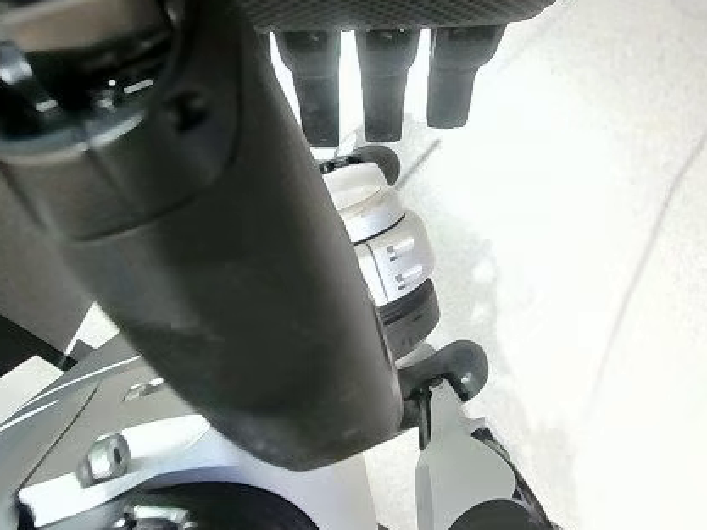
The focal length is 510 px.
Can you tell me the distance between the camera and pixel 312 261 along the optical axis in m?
0.07

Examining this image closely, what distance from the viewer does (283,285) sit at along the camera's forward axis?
0.07 m

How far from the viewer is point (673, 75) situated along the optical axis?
60.1 centimetres

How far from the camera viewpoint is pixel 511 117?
2.010 feet

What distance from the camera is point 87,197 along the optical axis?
0.181 feet

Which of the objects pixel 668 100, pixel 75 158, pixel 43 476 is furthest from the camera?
pixel 668 100

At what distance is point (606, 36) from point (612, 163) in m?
0.15

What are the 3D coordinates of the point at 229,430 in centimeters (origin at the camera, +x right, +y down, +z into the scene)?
(-2.1, 2.8, 9.0)

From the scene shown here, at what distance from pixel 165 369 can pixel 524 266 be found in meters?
0.63

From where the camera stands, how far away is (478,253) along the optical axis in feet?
2.15

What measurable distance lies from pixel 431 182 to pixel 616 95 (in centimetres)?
23.5

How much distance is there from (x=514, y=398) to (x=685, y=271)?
262 millimetres

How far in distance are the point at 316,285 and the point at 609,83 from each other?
2.125 feet

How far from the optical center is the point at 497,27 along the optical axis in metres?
0.11

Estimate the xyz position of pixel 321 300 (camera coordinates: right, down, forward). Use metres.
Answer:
(-0.005, 0.005, 0.076)

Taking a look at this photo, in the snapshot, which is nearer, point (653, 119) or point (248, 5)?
point (248, 5)

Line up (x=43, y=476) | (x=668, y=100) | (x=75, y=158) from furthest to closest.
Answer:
1. (x=668, y=100)
2. (x=43, y=476)
3. (x=75, y=158)

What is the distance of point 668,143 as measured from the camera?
61.7 centimetres

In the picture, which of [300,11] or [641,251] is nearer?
[300,11]

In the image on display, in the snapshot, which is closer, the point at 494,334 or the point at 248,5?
the point at 248,5

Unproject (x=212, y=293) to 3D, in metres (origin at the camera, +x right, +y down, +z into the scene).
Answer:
(-0.018, 0.004, 0.067)

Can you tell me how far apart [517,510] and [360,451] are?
0.34 metres

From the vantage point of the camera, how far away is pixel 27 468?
0.460 feet
